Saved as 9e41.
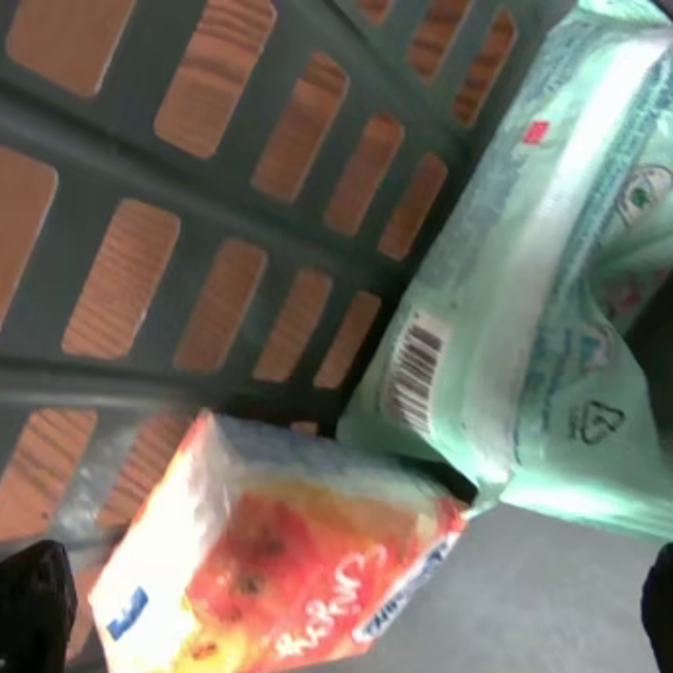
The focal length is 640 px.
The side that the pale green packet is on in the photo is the right.
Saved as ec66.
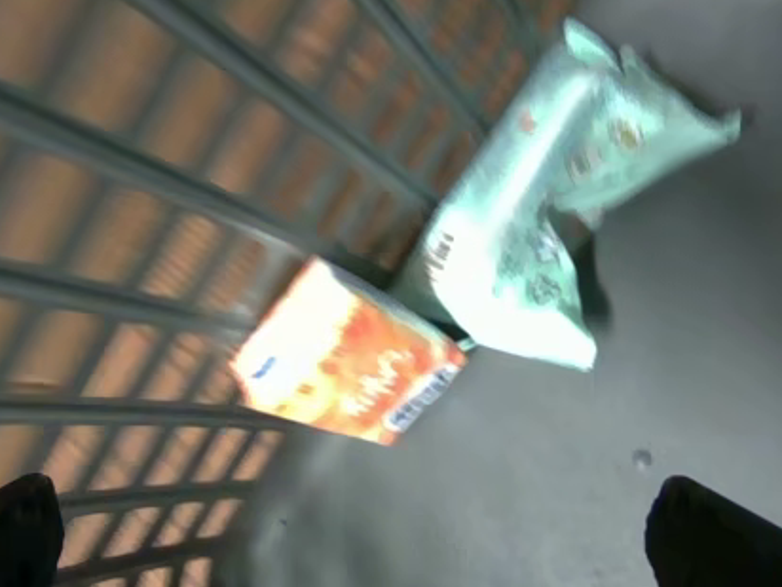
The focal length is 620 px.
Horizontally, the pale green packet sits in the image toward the right.
